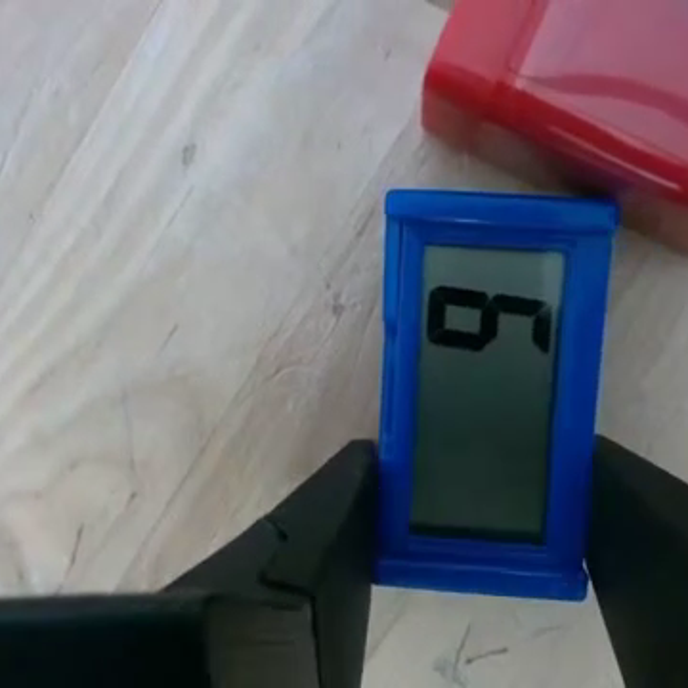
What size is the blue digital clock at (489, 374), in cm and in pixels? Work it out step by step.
Physical size ≈ 5.9 cm
Opposite edges: (474, 591), (502, 196)
Size in the image = √((502 − 474)² + (591 − 196)²) = 396 px
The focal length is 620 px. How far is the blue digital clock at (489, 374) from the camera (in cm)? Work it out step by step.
Distance = focal length × physical size ÷ size in the image = 620 × 5.9 ÷ 396 = 9.2 cm
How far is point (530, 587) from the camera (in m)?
0.09
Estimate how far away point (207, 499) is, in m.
0.13
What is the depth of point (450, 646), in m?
0.13
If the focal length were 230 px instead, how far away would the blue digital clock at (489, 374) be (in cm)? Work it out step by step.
Distance = focal length × physical size ÷ size in the image = 230 × 5.9 ÷ 396 = 3.4 cm
